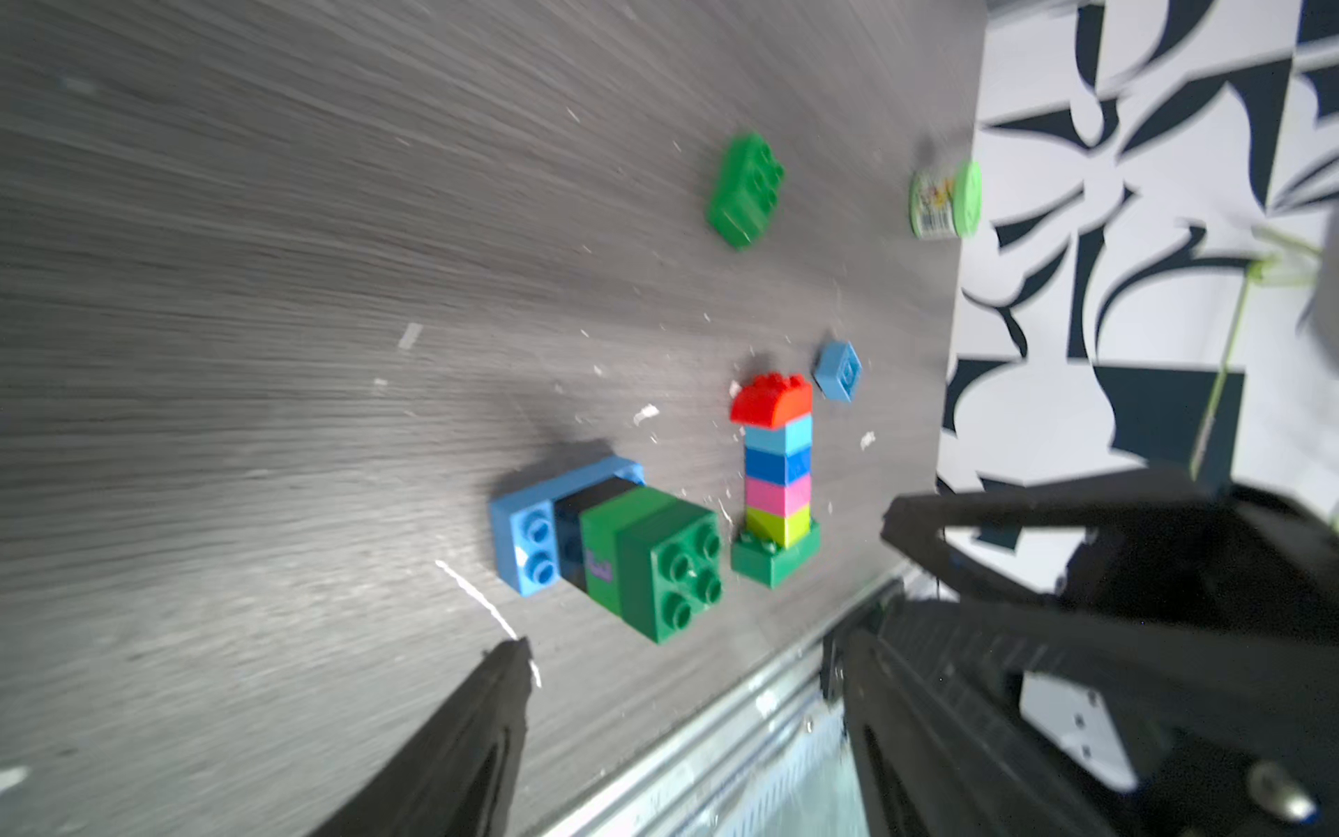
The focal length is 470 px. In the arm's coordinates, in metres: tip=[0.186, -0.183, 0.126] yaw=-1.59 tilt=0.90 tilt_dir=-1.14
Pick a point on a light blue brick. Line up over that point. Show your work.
Light blue brick: at (783, 440)
Spot straight below the gripper: (449, 527)
Offset right in the image ≈ 0.183 m
Offset up in the image ≈ 0.007 m
Image right, in the arm's axes = (cos(yaw), sin(yaw)) = (cos(-1.59), sin(-1.59)) = (-0.019, -1.000)
Image up, in the arm's axes = (-sin(yaw), cos(yaw)) = (1.000, -0.019)
Move = offset right · image right + offset up · image up = 0.183 · (-0.019, -1.000) + 0.007 · (1.000, -0.019) = (0.004, -0.183) m
New position = tip + move = (0.186, -0.183) + (0.004, -0.183) = (0.190, -0.366) m
Distance to move = √(0.004² + (-0.183)²) = 0.183 m
Lined up already (within 0.02 m)? 0.183 ≥ 0.02, so no
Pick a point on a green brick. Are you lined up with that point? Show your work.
Green brick: at (741, 207)
Spot straight below the gripper: (449, 527)
Offset right in the image ≈ 0.151 m
Offset up in the image ≈ 0.129 m
Image right, in the arm's axes = (cos(yaw), sin(yaw)) = (cos(-1.59), sin(-1.59)) = (-0.019, -1.000)
Image up, in the arm's axes = (-sin(yaw), cos(yaw)) = (1.000, -0.019)
Move = offset right · image right + offset up · image up = 0.151 · (-0.019, -1.000) + 0.129 · (1.000, -0.019) = (0.126, -0.153) m
New position = tip + move = (0.186, -0.183) + (0.126, -0.153) = (0.312, -0.336) m
Distance to move = √(0.126² + (-0.153)²) = 0.198 m
Lined up (within 0.02 m)? 0.198 ≥ 0.02, so no
